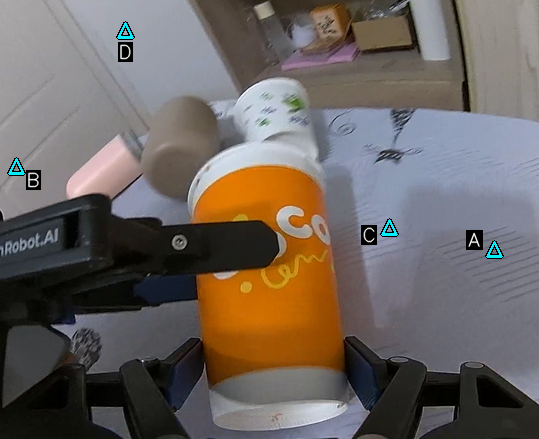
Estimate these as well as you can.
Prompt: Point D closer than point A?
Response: No

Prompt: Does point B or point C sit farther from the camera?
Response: Point B

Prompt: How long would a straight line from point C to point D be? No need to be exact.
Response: 1.41 metres

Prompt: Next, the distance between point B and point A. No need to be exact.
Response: 1.45 metres

